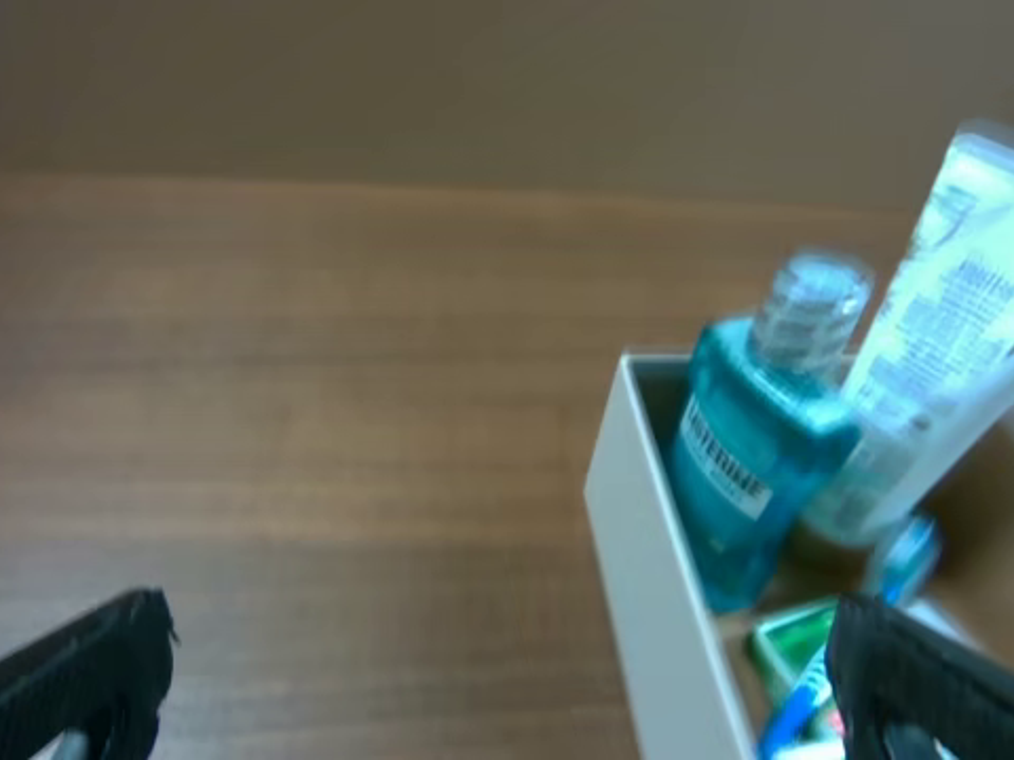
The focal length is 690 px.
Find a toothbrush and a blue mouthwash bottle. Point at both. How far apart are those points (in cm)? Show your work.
Toothbrush: at (905, 558), depth ≈ 30.1 cm
Blue mouthwash bottle: at (767, 433), depth ≈ 25.6 cm
Gap in the image plane ≈ 9.8 cm
Depth gap = 30.1 - 25.6 = 4.5 cm
Total distance = √(gap in the image plane² + depth gap²) = √(9.8² + 4.5²) = 10.8 cm
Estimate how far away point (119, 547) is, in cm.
33.1
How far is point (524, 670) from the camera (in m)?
0.302
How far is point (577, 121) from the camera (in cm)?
59.4
